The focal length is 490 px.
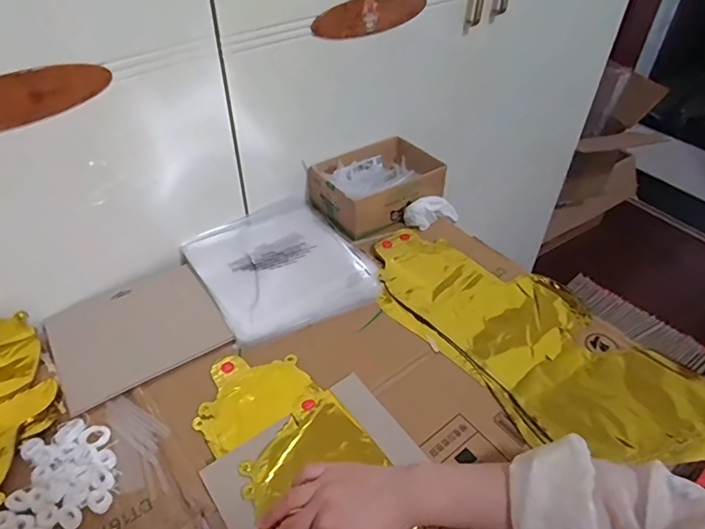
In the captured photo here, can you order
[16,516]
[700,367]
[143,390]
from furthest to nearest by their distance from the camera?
[700,367]
[143,390]
[16,516]

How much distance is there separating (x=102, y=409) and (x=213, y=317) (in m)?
0.167

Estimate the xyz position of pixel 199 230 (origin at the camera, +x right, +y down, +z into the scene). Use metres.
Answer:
(-0.229, -0.051, 0.726)

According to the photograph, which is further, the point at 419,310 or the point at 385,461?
the point at 419,310

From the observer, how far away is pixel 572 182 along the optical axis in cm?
165.2

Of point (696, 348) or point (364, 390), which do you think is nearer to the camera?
point (364, 390)

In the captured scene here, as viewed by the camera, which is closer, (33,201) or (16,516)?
(16,516)

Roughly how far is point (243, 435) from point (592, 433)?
1.219 feet

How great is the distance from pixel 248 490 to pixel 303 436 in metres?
0.074

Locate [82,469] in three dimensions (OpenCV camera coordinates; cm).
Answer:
(-26.4, 20.0, 47.2)

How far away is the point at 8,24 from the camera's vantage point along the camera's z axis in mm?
581

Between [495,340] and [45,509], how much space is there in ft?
1.701

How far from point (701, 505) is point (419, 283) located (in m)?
0.387

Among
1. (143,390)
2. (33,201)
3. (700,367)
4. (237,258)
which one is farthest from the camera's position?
(700,367)

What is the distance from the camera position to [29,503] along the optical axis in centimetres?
44.8

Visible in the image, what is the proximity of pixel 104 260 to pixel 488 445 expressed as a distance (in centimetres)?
53.8

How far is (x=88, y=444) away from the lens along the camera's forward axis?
492 millimetres

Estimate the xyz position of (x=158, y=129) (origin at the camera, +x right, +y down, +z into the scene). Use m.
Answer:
(-0.262, -0.182, 0.654)

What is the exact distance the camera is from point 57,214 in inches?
24.54

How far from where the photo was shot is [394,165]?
0.864m

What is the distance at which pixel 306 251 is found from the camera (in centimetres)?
71.9

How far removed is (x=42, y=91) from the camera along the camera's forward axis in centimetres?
48.8

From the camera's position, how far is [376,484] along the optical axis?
0.419 m
